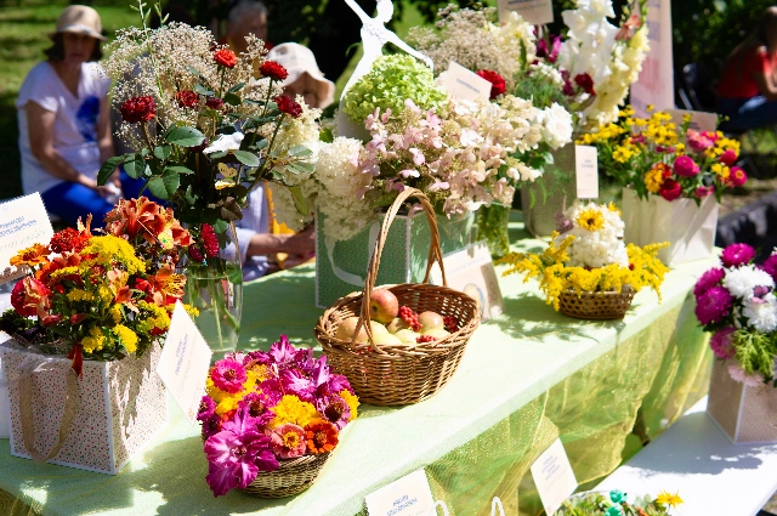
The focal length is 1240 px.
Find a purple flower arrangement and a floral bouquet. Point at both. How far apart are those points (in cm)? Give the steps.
Purple flower arrangement: at (270, 412), depth ≈ 183.9 cm
Floral bouquet: at (589, 258), depth ≈ 251.8 cm
Offset in the image plane ≈ 62.8 cm
Depth offset = 251.8 - 183.9 = 67.9 cm
Total distance = sqrt(offset in the image plane^2 + depth offset^2) = sqrt(62.8^2 + 67.9^2) = 92.5 cm
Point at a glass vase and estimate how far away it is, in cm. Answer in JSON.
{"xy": [217, 295], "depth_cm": 220.7}
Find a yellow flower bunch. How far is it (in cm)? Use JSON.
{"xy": [585, 276], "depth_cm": 245.6}
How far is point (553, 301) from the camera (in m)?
2.522
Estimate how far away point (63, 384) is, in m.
1.864
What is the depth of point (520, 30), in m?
2.795
